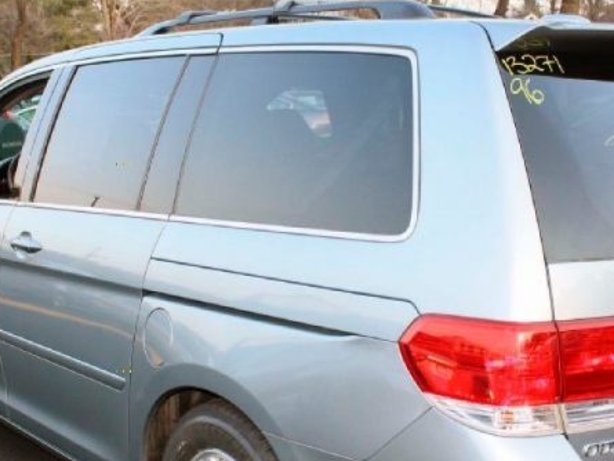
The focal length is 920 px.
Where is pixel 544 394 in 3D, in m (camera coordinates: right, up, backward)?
(0.54, -0.37, -2.03)

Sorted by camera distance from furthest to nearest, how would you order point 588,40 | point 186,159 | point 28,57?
point 28,57
point 186,159
point 588,40

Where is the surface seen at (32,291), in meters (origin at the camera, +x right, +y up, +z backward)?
(-1.04, -0.24, -3.61)

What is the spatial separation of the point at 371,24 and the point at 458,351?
1077 mm

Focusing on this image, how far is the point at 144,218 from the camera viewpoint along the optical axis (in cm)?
315

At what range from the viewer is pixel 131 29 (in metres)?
35.1

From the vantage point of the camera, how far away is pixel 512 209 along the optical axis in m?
2.11

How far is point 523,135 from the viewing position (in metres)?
2.21

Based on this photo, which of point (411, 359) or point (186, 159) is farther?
point (186, 159)

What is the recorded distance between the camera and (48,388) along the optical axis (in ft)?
11.8

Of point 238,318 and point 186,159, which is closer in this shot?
point 238,318

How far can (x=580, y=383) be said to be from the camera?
2043 mm

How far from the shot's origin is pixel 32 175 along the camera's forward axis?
3.87 m

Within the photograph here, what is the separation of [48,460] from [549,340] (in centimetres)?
302

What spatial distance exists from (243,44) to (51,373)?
1.45 metres

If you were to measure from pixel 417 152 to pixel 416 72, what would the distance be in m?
0.24

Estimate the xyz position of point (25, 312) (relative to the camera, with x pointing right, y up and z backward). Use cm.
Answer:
(-109, -32, -367)

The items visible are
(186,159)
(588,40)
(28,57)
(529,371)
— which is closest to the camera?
(529,371)

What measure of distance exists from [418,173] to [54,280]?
5.60 ft

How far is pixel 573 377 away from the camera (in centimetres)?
204

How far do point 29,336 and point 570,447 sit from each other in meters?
2.34

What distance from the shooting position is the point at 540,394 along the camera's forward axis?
203cm

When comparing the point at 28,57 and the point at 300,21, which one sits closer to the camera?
the point at 300,21
